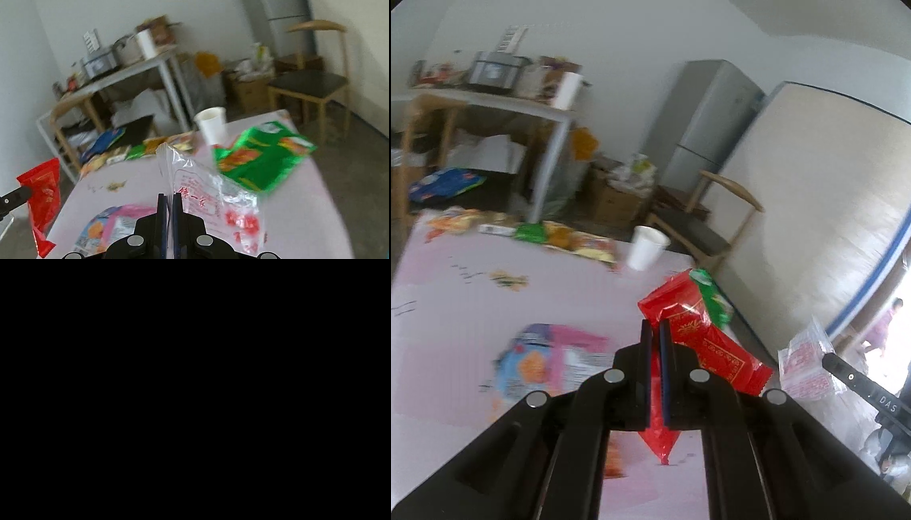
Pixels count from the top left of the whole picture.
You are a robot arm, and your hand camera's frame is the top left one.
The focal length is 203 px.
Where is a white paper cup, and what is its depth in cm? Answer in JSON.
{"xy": [211, 126], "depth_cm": 46.9}
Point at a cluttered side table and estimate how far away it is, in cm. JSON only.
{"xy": [131, 68], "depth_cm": 107.0}
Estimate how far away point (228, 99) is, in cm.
193.0
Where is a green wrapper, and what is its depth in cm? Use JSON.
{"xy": [263, 159], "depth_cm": 37.1}
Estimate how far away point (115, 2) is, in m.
1.900
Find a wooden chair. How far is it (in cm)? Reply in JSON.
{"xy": [313, 83], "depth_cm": 81.0}
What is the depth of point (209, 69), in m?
1.789
